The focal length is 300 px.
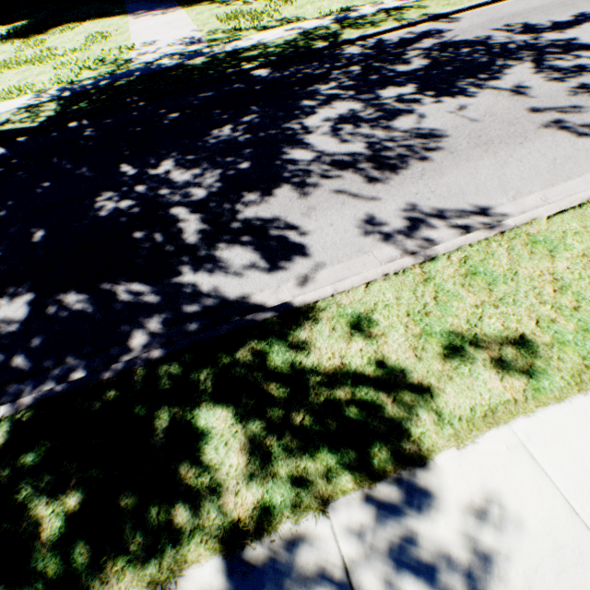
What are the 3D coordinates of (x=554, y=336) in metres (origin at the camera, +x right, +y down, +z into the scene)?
(2.66, 0.42, 3.03)

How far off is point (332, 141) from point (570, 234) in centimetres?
429

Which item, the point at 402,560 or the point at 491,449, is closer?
the point at 402,560

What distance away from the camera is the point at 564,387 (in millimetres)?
2734

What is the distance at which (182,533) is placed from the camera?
2461 mm

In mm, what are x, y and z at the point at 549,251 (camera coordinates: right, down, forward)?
(3154, -542, 3650)

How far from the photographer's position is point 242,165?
5945 millimetres

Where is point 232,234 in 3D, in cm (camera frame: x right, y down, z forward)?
(-100, -97, 476)

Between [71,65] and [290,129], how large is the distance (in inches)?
487

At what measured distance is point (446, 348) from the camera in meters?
3.10

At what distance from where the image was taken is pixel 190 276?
171 inches

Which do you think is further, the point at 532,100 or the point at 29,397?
the point at 532,100

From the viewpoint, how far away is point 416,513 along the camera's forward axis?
2346 millimetres

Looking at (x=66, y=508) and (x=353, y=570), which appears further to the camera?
(x=66, y=508)

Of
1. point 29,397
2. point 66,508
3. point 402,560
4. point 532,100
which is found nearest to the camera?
point 402,560

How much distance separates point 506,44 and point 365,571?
11515 millimetres

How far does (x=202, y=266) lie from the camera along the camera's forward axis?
442 centimetres

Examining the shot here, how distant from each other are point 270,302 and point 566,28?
11318mm

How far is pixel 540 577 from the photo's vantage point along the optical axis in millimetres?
2059

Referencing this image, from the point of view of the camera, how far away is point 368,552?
225 centimetres

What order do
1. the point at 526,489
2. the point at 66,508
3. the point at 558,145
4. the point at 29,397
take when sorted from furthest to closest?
the point at 558,145
the point at 29,397
the point at 66,508
the point at 526,489

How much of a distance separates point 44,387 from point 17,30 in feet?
93.6

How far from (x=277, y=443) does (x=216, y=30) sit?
16.5 meters
